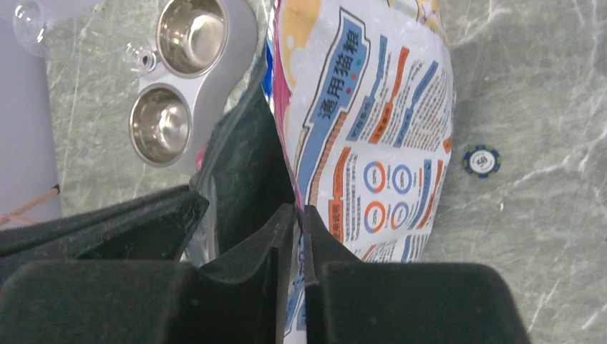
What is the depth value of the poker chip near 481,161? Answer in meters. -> Around 0.373m.
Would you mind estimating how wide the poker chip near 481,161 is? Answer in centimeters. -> Around 4.1cm.
